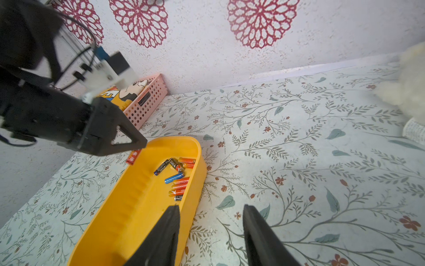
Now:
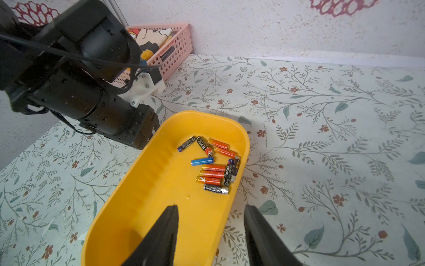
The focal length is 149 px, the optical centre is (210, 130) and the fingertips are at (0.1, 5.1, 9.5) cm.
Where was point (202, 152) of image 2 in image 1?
[174, 170]
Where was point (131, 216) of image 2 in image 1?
[113, 240]
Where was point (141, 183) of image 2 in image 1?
[121, 207]
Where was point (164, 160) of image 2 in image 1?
[142, 184]
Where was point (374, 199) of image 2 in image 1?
[304, 173]
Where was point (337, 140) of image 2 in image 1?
[277, 135]
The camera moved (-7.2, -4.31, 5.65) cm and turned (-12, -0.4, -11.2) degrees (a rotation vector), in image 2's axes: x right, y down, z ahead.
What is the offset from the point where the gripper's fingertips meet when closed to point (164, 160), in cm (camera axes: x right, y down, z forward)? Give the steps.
Match in image 1: (142, 184)
Lens distortion: small
Without the rotation = (142, 184) rotated by (12, 0.4, 11.2) degrees = (140, 138)
Disparity in x = 140 - 164 = -24 px
Pixels from centre = 140 - 210 = -70 px
Depth = (focal length * move right - pixels from centre * move ahead) / disparity = (149 * (-7.2) - (-70) * 5.65) / (-24) = (-1072.8 - (-395.5)) / (-24) = -677.3 / (-24) = 28.2 cm
Right of the camera ~ -8.7 cm
Down from the camera ~ 5.3 cm
Offset = (right, down, depth) - fingertips = (-8.7, 5.3, 28.2) - (0.1, 5.1, 9.5) = (-8.8, 0.2, 18.7) cm
Would closing now pinch that exact spot? no
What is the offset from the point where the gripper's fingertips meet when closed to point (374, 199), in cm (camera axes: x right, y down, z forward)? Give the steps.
Match in image 1: (304, 173)
Lens distortion: small
Without the rotation = (304, 173) rotated by (12, 0.4, 11.2) degrees = (294, 157)
Disparity in x = 294 - 374 = -80 px
Pixels from centre = 294 - 210 = 84 px
Depth = (focal length * move right - pixels from centre * move ahead) / disparity = (149 * (-7.2) - 84 * 5.65) / (-80) = (-1072.8 - 474.6) / (-80) = -1547.4 / (-80) = 19.3 cm
Right of the camera ~ 21.3 cm
Down from the camera ~ 8.4 cm
Offset = (right, down, depth) - fingertips = (21.3, 8.4, 19.3) - (0.1, 5.1, 9.5) = (21.2, 3.3, 9.8) cm
Would closing now pinch that exact spot? no
